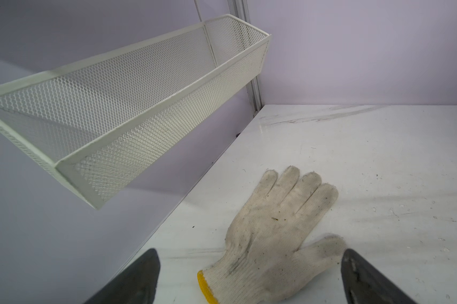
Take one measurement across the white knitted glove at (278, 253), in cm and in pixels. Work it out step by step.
Actual size ~ 12.1 cm
Edge pixels: (232, 222), (313, 277)
Size in the image = sqrt((313 - 232)**2 + (277 - 222)**2) = 98 px
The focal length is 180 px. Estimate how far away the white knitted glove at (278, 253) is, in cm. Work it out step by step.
Depth = focal length * actual size / size in the image = 180 * 12.1 / 98 = 22.2 cm
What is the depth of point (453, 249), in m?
0.19
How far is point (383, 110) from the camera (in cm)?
39.4
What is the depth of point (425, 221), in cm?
21.2
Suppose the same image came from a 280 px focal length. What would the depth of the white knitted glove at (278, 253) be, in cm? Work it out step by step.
Depth = focal length * actual size / size in the image = 280 * 12.1 / 98 = 34.6 cm
